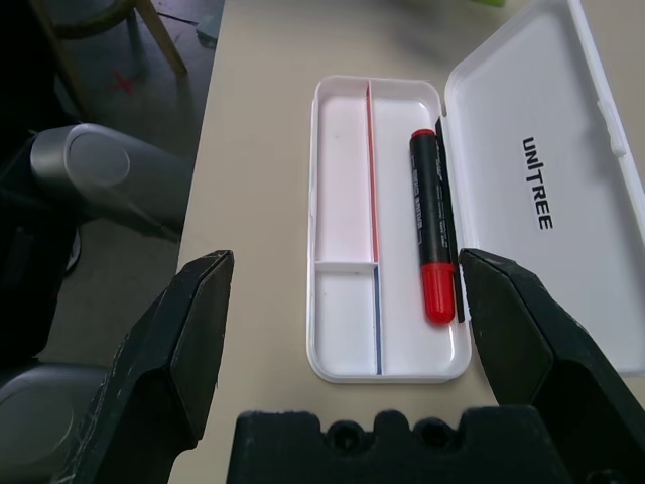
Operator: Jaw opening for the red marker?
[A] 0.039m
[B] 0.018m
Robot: B
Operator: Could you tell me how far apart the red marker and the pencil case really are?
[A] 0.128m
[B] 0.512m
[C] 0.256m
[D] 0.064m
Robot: D
